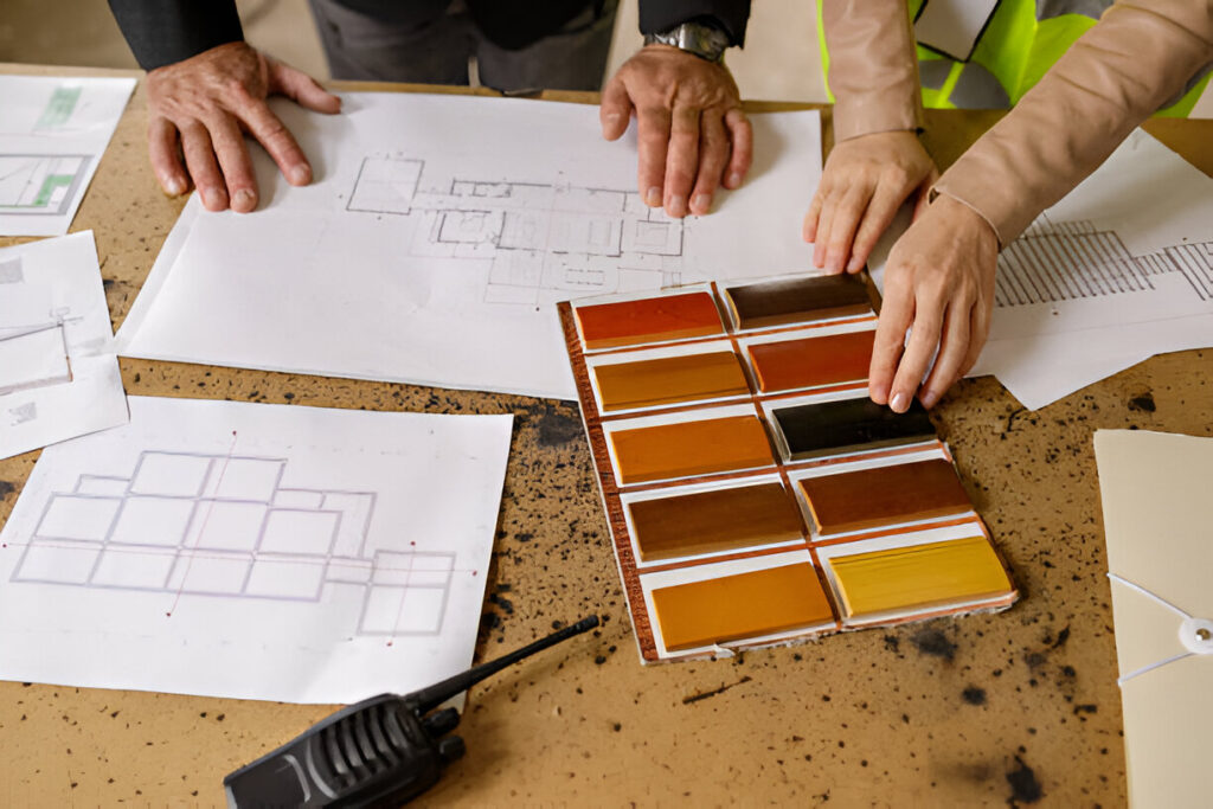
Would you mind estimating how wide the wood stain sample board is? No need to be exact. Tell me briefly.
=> Maybe 21cm.
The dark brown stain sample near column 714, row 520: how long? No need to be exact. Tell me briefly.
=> About 8cm.
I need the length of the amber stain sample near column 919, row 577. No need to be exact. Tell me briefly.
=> 8cm or so.
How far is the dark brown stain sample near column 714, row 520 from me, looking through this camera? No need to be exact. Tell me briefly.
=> Somewhere near 44cm.
